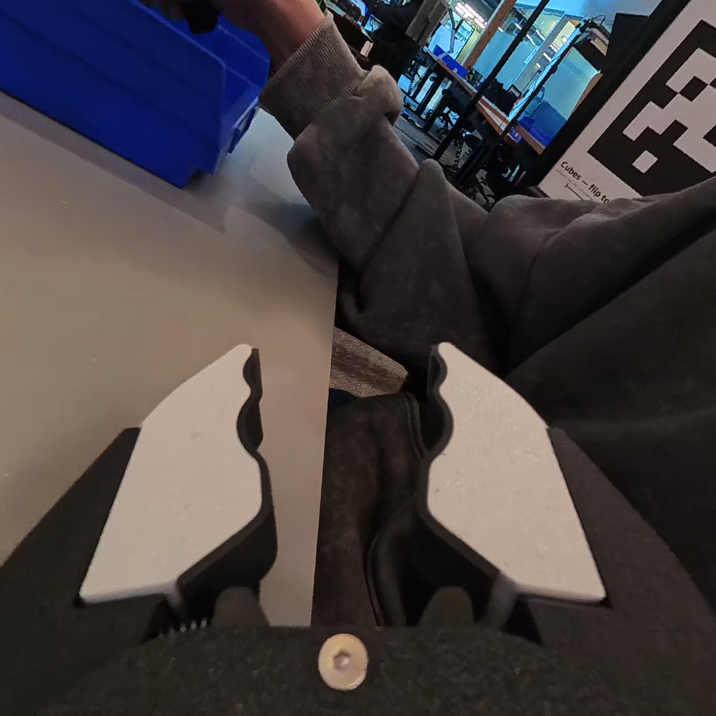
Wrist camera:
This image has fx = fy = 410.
Looking at this photo, what's the depth of the dark sleeve at (389, 185)? Answer: around 357 mm
Determine whether the spot at (370, 140) or the grey table at (46, 312) is closer to the camera. Answer: the grey table at (46, 312)
Tell me if the spot at (406, 445) is farther away than the spot at (155, 355). Answer: yes
